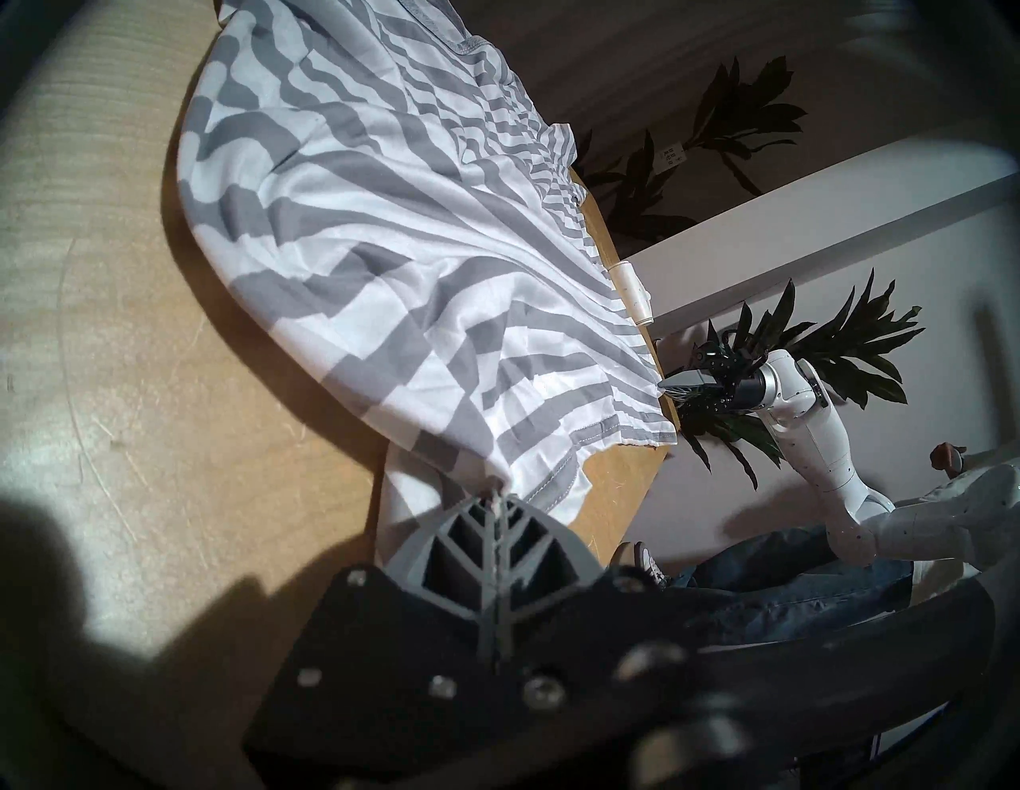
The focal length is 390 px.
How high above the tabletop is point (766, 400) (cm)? 16.3 cm.
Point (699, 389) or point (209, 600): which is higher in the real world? Point (699, 389).
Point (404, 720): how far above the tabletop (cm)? 5.1 cm.
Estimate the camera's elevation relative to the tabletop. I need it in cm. 9.6 cm.
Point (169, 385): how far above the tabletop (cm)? 0.0 cm.
